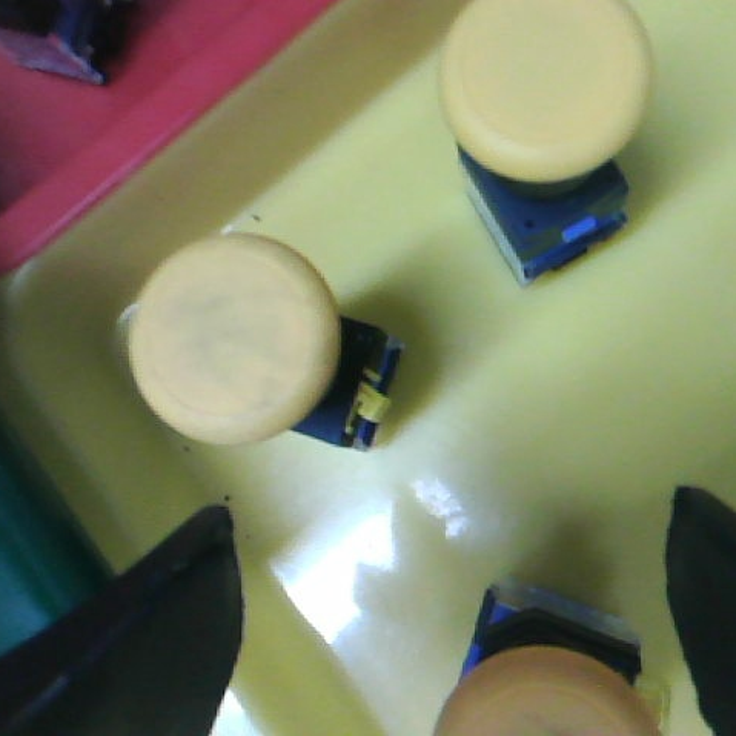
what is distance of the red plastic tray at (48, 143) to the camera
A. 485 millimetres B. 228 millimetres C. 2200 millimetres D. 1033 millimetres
B
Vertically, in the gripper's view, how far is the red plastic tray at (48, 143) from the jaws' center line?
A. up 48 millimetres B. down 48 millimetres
A
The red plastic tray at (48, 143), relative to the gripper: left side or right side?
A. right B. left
B
